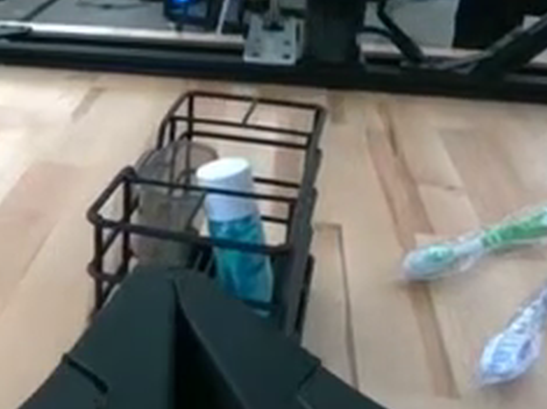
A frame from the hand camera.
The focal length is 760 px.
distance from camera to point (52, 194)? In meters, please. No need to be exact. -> Point (52, 194) sits about 0.52 meters away.
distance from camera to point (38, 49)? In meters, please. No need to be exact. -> Point (38, 49) sits about 0.77 meters away.
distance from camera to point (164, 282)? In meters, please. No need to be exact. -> Point (164, 282) sits about 0.10 meters away.
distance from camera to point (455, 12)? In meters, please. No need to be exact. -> Point (455, 12) sits about 1.17 meters away.
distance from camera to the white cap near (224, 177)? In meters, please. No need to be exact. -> The white cap near (224, 177) sits about 0.36 meters away.
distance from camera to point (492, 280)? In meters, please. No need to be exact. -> Point (492, 280) sits about 0.50 meters away.
